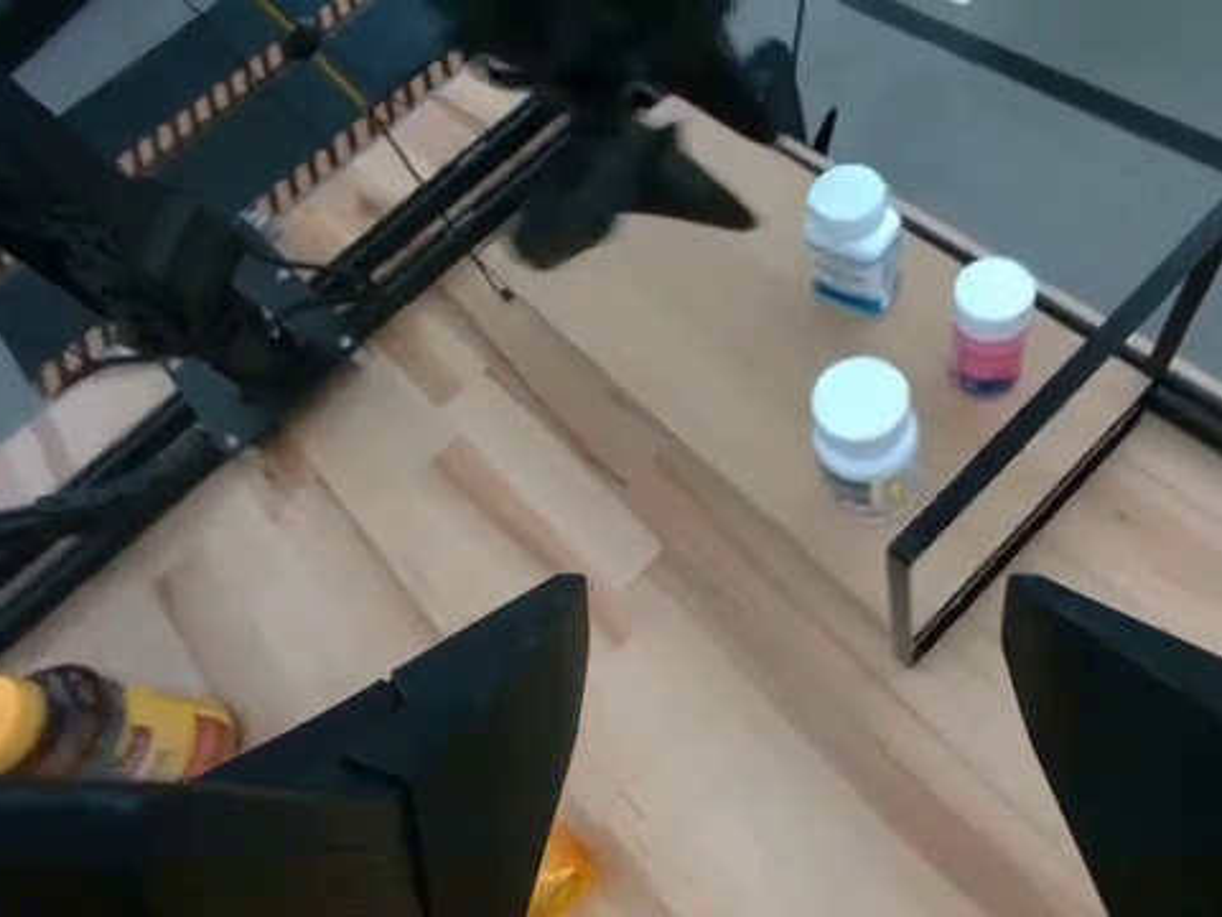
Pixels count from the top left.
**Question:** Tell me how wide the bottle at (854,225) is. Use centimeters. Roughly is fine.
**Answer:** Around 5 cm.

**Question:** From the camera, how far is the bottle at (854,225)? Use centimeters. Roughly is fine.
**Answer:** Around 44 cm.

